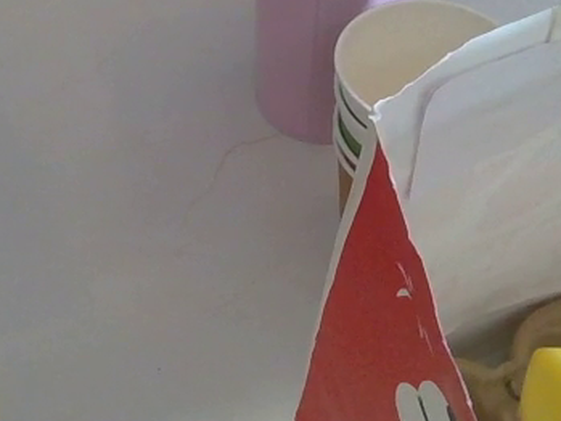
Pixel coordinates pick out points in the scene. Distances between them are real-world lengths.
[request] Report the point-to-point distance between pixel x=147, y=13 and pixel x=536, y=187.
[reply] 407 mm.
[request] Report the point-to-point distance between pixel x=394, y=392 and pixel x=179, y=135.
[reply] 326 mm.
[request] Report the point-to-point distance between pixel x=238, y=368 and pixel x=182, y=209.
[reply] 115 mm.
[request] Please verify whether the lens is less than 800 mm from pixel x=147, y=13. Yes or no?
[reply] Yes.
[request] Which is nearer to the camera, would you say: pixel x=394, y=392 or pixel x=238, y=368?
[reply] Pixel x=394, y=392.
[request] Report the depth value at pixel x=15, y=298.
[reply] 388 mm.
